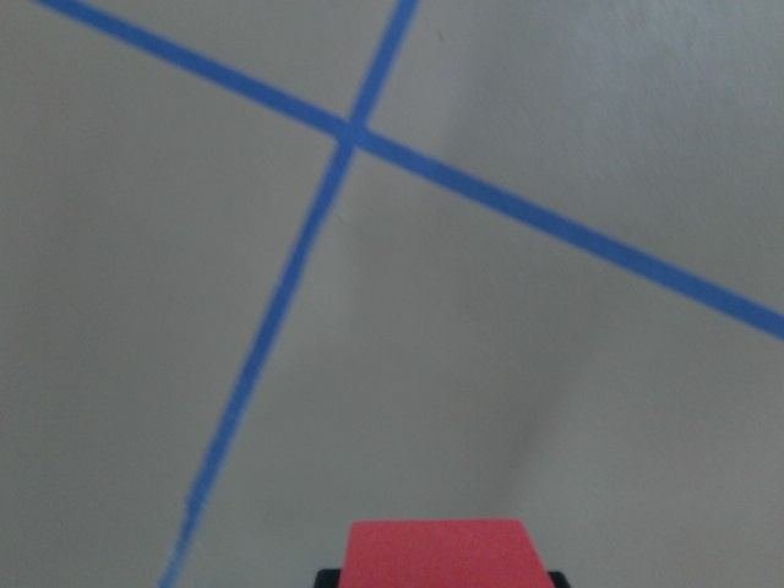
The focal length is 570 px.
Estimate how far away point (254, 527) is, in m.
0.310
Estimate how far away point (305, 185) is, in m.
0.292
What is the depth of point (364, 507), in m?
0.302
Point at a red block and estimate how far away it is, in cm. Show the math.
Position in the image: (485, 551)
Endpoints: (347, 553), (537, 553)
Apparent size = 537 - 347 = 190 px
True size ≈ 4.6 cm
Distance = focal length × true size / apparent size = 570 × 4.6 / 190 = 13.8 cm
